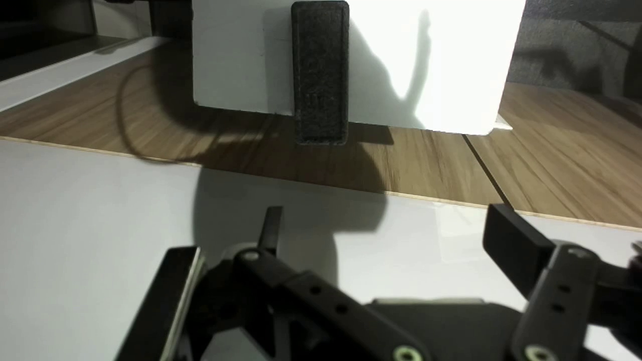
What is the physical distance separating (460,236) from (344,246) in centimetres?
16.8

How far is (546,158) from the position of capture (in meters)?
0.767

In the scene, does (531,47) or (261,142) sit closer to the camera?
(261,142)

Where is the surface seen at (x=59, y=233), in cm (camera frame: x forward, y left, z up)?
(43.4, 30.7, -6.2)

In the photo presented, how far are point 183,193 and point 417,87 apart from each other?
353 mm

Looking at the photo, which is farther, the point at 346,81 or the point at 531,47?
the point at 531,47

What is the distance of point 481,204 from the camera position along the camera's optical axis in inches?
22.81

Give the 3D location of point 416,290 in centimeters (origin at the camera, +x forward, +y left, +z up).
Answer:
(41.2, -10.7, -12.3)

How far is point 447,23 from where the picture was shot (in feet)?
1.063

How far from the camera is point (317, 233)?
48.0 centimetres

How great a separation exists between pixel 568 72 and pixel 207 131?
123.5 centimetres

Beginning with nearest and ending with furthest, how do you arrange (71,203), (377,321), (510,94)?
(377,321) → (71,203) → (510,94)

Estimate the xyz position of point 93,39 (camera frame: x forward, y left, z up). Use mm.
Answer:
(1291, 795, 497)

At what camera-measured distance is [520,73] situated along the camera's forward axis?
1.285 m

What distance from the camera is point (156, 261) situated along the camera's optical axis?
1.345 feet

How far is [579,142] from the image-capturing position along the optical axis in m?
0.867

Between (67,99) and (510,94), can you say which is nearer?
(67,99)

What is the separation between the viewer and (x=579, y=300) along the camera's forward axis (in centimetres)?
8.7

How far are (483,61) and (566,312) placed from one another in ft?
0.967

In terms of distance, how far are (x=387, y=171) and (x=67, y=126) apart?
1.916 feet

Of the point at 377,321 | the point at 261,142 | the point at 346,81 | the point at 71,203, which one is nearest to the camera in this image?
the point at 377,321

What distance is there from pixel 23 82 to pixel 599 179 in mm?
1239

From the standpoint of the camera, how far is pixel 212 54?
359mm
